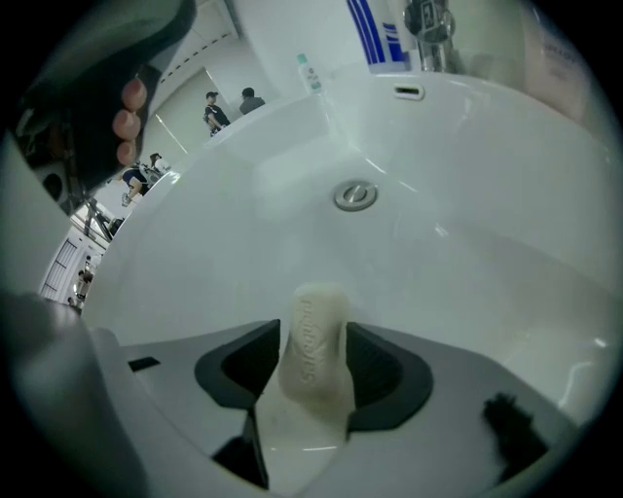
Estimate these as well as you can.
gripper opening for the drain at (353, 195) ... 6.5 cm
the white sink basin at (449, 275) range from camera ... 10.9 cm
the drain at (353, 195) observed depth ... 20.9 cm
